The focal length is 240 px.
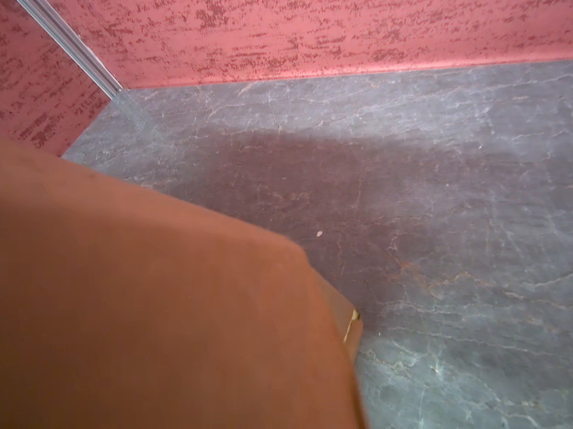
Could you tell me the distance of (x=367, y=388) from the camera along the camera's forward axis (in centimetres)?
20.4

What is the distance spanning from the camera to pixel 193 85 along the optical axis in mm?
581

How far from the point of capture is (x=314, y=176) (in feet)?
1.067

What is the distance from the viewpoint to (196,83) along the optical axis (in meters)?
0.586

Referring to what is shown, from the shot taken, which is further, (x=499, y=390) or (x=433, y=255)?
(x=433, y=255)

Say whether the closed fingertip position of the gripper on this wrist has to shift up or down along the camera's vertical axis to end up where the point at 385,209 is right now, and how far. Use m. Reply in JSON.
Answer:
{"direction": "up", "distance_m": 0.054}

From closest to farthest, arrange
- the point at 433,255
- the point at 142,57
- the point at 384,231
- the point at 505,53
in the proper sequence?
the point at 433,255 < the point at 384,231 < the point at 505,53 < the point at 142,57

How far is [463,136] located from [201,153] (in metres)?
0.387

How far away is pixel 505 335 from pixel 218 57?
0.598 meters

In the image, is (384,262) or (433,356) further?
(384,262)

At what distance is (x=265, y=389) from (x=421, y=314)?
0.199 metres

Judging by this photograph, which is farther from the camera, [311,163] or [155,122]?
[155,122]

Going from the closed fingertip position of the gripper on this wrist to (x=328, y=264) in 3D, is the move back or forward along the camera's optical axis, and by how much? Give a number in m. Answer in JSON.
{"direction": "forward", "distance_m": 0.167}

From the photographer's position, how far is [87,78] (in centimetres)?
65.0

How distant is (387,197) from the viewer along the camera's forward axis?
10.96 inches

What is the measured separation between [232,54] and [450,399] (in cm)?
58.1

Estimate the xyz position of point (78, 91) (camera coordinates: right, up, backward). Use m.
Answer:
(-0.546, 0.304, -0.637)

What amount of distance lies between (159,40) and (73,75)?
0.961ft

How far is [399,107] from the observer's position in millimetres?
337

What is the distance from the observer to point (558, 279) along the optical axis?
19.8cm

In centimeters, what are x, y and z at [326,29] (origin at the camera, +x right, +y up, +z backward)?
(6.5, 28.2, -38.5)

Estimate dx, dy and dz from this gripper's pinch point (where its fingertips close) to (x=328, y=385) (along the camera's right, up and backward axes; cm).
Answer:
(1.1, 0.4, 2.8)

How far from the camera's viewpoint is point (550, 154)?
24.5 cm

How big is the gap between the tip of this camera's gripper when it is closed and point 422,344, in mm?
169

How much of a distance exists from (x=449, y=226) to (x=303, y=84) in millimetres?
325

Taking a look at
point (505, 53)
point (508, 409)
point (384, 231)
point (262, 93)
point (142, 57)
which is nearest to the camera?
point (508, 409)

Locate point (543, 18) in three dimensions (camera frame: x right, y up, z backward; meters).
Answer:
(0.320, 0.229, -0.288)
